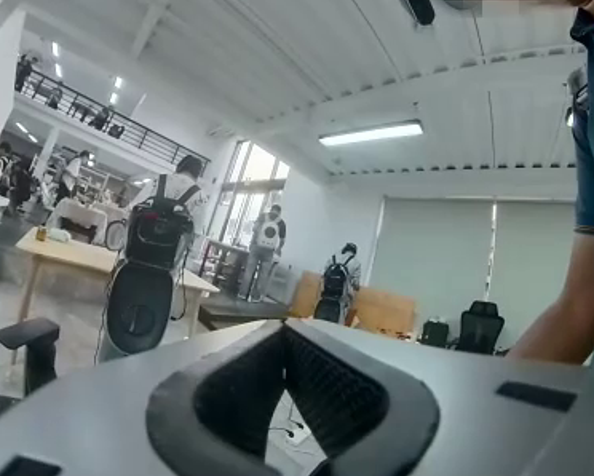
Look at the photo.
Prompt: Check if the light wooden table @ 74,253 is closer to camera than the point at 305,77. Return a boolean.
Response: true

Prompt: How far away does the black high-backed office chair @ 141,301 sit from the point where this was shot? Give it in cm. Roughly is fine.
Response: 108 centimeters

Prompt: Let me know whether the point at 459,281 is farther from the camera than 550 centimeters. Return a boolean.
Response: false

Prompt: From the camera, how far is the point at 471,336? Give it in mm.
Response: 2576 millimeters

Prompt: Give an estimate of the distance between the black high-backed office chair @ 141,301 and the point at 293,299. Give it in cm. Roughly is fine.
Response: 355 centimeters

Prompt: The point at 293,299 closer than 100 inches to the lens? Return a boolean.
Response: false

